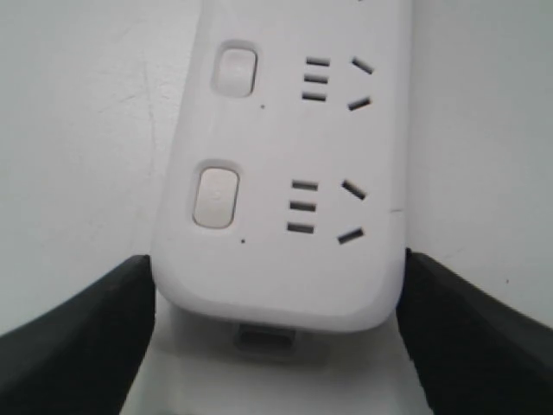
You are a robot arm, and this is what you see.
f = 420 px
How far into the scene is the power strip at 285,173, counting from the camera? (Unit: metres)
Around 0.107 metres.

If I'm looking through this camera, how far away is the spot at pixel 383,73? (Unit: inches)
The spot at pixel 383,73 sits about 4.6 inches away.

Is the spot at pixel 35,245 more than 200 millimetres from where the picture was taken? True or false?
False

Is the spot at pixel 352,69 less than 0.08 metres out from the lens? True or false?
False

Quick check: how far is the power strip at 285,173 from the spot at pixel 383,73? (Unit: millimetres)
About 40 millimetres.

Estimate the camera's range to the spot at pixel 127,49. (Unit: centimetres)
Around 16.7 centimetres.

